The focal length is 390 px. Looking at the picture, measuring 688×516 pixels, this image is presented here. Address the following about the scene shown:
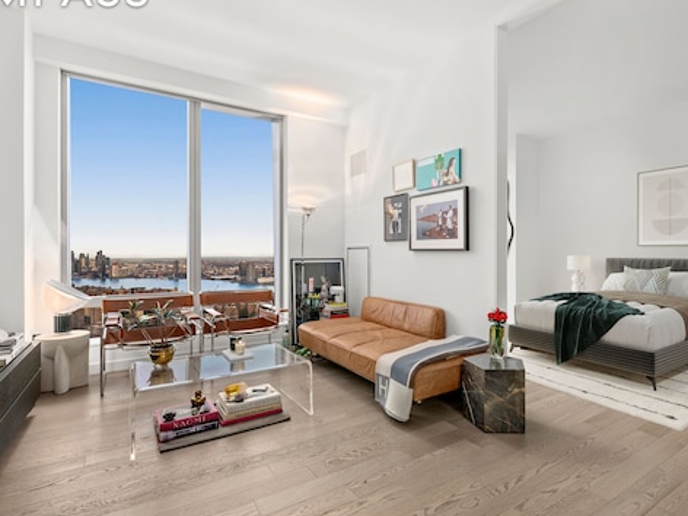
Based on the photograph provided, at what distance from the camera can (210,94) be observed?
14.5ft

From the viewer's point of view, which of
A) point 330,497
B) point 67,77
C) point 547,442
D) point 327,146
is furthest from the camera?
point 327,146

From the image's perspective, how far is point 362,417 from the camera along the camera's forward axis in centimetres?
282

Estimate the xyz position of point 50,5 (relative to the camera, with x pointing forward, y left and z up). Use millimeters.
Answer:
(3180, 2357, 2036)

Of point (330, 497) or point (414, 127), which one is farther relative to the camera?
point (414, 127)

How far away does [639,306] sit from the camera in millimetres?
3995

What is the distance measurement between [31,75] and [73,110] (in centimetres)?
47

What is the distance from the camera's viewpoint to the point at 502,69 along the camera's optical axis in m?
3.30

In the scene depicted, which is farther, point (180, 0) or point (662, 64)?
point (662, 64)

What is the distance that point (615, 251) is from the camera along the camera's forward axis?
18.9ft

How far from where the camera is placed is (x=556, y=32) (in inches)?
137

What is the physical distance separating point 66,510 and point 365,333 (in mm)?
2546

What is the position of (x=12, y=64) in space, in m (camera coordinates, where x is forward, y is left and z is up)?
(3.22, 2.69, 1.57)

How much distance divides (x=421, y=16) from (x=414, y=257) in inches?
88.9

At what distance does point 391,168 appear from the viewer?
4.58 metres

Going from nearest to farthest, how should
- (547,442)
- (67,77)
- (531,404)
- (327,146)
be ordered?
(547,442), (531,404), (67,77), (327,146)

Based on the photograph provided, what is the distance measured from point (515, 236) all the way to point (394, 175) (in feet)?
10.1

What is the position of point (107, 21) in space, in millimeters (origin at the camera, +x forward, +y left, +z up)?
(3411, 2045, 2053)

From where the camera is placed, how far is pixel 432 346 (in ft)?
10.1

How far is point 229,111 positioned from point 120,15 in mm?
1538

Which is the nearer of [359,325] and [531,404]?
[531,404]

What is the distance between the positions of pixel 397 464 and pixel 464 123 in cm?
294

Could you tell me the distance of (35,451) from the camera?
7.77ft
